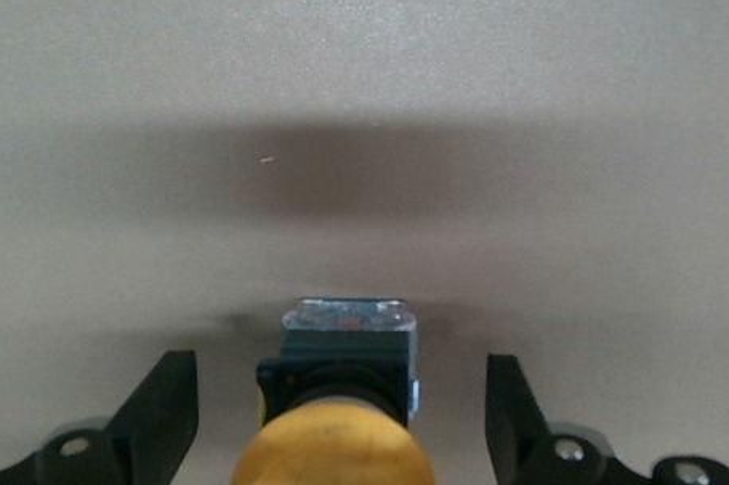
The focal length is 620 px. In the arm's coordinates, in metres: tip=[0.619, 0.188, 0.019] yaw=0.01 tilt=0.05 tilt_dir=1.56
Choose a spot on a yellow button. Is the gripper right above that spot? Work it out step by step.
Yellow button: pixel (327, 471)
Spot straight below the gripper: (346, 379)
Gap right in the picture ≈ -0.001 m
Gap up in the picture ≈ 0.005 m (measured in the arm's xy plane; from this camera angle, the point appears below the landing spot)
Picture right, in the arm's axes = (cos(yaw), sin(yaw)) = (cos(0.01), sin(0.01)) = (1.000, 0.010)
Picture up, in the arm's axes = (-sin(yaw), cos(yaw)) = (-0.010, 1.000)
Move = gap right × picture right + gap up × picture up = -0.001 × (1.000, 0.010) + 0.005 × (-0.010, 1.000) = (-0.001, 0.005) m
New position = tip + move = (0.619, 0.188) + (-0.001, 0.005) = (0.618, 0.193) m
Distance to move = √((-0.001)² + 0.005²) = 0.005 m
Lined up (within 0.02 m)? 0.005 < 0.02, so yes
